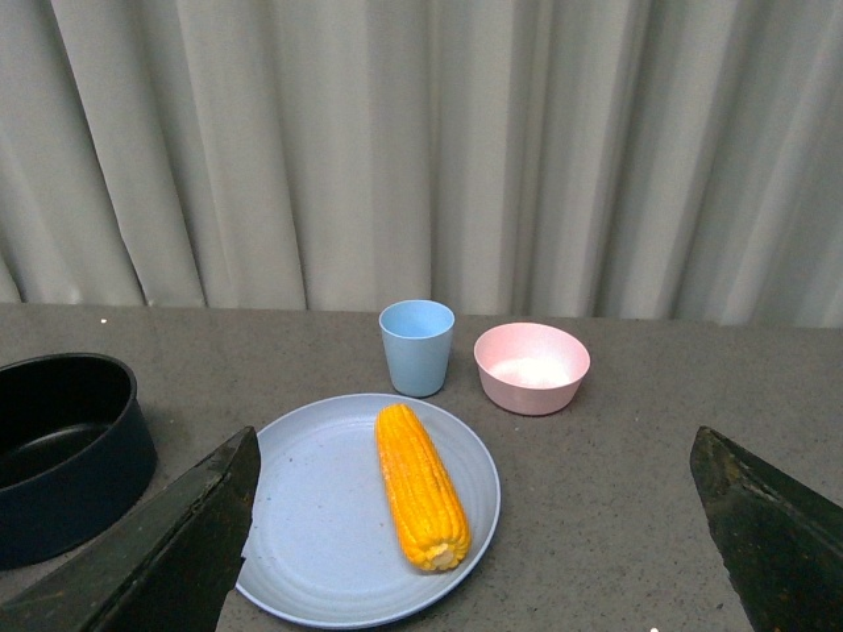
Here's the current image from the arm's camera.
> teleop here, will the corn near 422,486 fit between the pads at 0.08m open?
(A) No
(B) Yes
(B)
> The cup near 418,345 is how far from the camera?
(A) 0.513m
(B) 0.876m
(A)
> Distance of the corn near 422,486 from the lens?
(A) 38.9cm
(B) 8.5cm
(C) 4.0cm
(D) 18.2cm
(A)
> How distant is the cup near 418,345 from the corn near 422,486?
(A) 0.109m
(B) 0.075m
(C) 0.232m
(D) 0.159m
(D)
